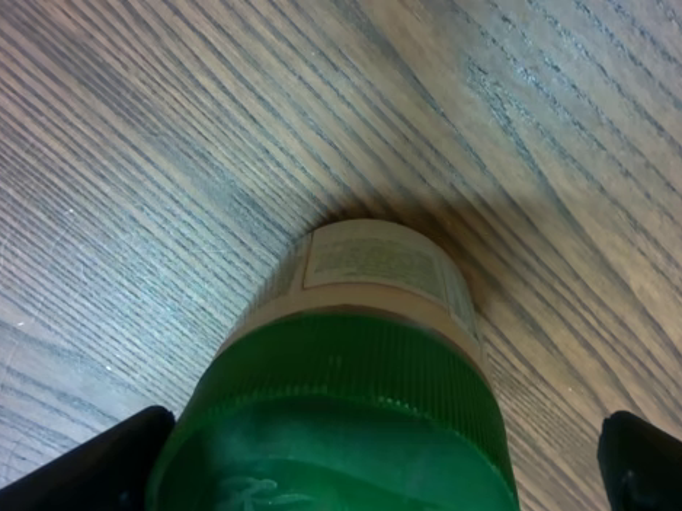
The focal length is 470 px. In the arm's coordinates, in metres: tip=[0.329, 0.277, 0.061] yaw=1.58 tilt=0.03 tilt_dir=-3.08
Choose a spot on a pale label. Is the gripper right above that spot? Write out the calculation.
Pale label: at (375, 262)
Spot straight below the gripper: (391, 433)
Gap right in the image ≈ -0.004 m
Gap up in the image ≈ 0.023 m
Image right, in the arm's axes = (cos(yaw), sin(yaw)) = (cos(1.58), sin(1.58)) = (-0.009, 1.000)
Image up, in the arm's axes = (-sin(yaw), cos(yaw)) = (-1.000, -0.009)
Move = gap right × image right + gap up × image up = -0.004 × (-0.009, 1.000) + 0.023 × (-1.000, -0.009) = (-0.023, -0.004) m
New position = tip + move = (0.329, 0.277) + (-0.023, -0.004) = (0.306, 0.273) m
Length of the move = √((-0.023)² + (-0.004)²) = 0.023 m
Lined up (within 0.02 m)? 0.023 ≥ 0.02, so no
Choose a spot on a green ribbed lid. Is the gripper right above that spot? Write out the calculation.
Green ribbed lid: at (348, 422)
Spot straight below the gripper: (391, 433)
Gap right in the image ≈ -0.007 m
Gap up in the image ≈ 0.017 m
Image right, in the arm's axes = (cos(yaw), sin(yaw)) = (cos(1.58), sin(1.58)) = (-0.009, 1.000)
Image up, in the arm's axes = (-sin(yaw), cos(yaw)) = (-1.000, -0.009)
Move = gap right × image right + gap up × image up = -0.007 × (-0.009, 1.000) + 0.017 × (-1.000, -0.009) = (-0.017, -0.007) m
New position = tip + move = (0.329, 0.277) + (-0.017, -0.007) = (0.312, 0.270) m
Length of the move = √((-0.017)² + (-0.007)²) = 0.018 m
Lined up (within 0.02 m)? 0.018 < 0.02, so yes
